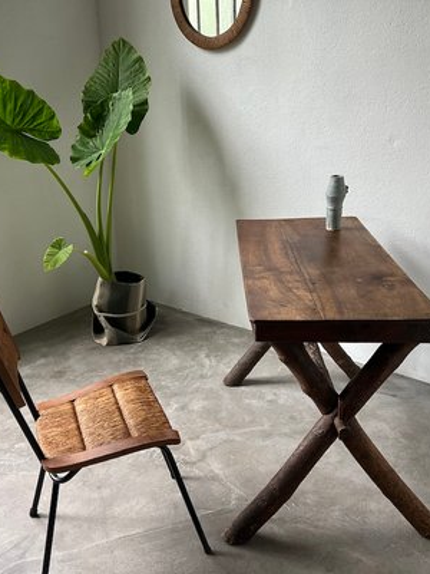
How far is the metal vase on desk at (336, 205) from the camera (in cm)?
221.9
